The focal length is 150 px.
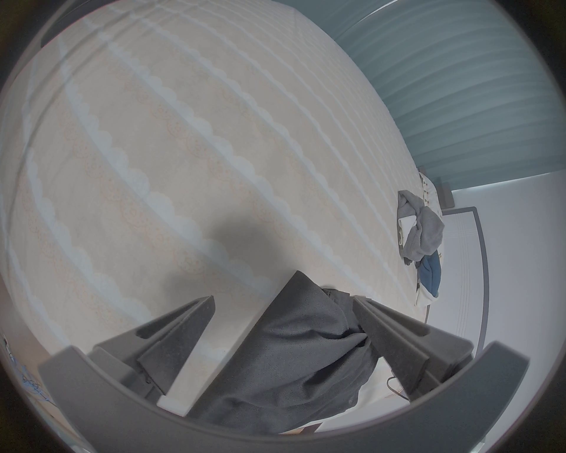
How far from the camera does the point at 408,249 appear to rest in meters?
0.343

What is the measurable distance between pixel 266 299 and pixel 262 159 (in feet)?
0.471

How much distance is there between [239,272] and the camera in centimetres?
13.1

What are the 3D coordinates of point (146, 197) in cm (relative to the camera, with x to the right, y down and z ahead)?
(-10.6, -2.3, 9.5)

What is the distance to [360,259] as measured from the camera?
0.240 meters

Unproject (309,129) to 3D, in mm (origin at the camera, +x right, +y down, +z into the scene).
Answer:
(43, -148, 205)

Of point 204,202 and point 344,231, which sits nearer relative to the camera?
point 204,202

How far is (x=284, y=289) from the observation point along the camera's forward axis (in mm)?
150

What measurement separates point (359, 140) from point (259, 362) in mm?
425

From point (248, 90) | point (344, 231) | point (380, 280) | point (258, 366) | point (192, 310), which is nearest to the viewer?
point (192, 310)

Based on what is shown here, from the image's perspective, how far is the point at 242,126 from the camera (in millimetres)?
146

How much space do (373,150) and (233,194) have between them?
0.400m

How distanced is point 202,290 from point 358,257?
231 mm

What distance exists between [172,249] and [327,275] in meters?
0.176

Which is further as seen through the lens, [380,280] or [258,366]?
[380,280]

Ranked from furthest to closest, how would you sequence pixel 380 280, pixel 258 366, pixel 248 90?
pixel 380 280
pixel 248 90
pixel 258 366

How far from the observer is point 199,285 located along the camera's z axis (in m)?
0.111

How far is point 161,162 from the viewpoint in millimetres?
102

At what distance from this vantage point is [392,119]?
712 mm

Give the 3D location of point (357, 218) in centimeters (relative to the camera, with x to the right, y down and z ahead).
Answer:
(12.9, -1.3, 24.6)

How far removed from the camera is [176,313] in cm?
6.3

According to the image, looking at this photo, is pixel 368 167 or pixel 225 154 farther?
pixel 368 167

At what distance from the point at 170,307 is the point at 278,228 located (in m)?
0.122
